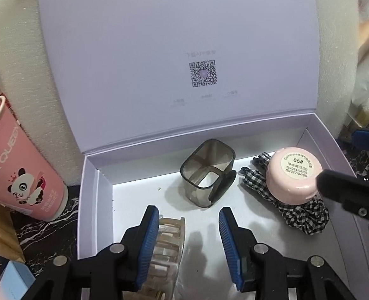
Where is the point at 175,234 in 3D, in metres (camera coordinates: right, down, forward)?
(-0.007, 0.065, 0.140)

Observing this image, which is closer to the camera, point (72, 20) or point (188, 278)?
point (72, 20)

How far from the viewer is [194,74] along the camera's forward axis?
0.132m

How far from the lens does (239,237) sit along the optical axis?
8.5cm

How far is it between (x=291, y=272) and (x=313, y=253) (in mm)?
113

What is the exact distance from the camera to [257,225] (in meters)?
0.157

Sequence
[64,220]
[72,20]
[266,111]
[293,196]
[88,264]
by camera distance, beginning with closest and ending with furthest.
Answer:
[88,264], [72,20], [293,196], [266,111], [64,220]

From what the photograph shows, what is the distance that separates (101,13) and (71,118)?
8.4cm

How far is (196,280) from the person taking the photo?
0.134 metres

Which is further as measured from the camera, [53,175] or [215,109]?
[53,175]

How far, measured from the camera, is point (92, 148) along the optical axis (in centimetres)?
15.2

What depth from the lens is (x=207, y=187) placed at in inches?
5.67

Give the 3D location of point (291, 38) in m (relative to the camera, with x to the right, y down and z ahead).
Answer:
(0.086, -0.092, 0.121)

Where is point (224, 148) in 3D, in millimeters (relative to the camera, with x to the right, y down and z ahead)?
(33, -2, 160)

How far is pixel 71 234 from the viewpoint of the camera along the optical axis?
17.0 cm

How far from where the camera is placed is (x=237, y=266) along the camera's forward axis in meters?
0.067

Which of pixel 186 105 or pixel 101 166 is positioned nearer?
pixel 186 105

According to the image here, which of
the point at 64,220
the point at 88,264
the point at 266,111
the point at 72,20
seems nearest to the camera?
the point at 88,264

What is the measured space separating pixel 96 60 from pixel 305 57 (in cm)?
16.7

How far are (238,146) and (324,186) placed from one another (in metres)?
0.095

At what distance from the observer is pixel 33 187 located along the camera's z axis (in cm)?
13.7

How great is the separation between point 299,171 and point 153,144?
0.121 metres

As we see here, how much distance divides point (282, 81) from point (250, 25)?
0.054 metres
